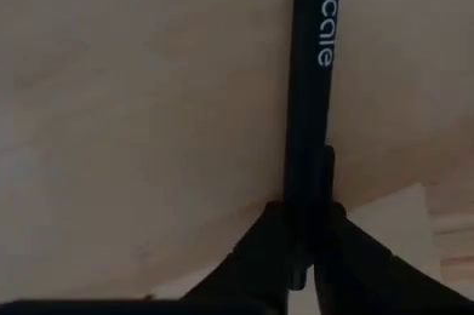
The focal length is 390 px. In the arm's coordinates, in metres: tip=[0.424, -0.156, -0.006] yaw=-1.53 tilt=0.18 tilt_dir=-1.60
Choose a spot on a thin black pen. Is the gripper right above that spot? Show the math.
Thin black pen: pixel (313, 80)
Going straight down, the gripper lands at: (302, 220)
Gap right in the image ≈ 0.000 m
Gap up in the image ≈ 0.041 m
Image right, in the arm's axes = (cos(yaw), sin(yaw)) = (cos(-1.53), sin(-1.53)) = (0.041, -0.999)
Image up, in the arm's axes = (-sin(yaw), cos(yaw)) = (0.999, 0.041)
Move = gap right × image right + gap up × image up = 0.000 × (0.041, -0.999) + 0.041 × (0.999, 0.041) = (0.041, 0.002) m
Goal = tip + move = (0.424, -0.156) + (0.041, 0.002) = (0.465, -0.154) m
Distance to move = √(0.041² + 0.002²) = 0.041 m
Lined up (within 0.02 m)? 0.041 ≥ 0.02, so no
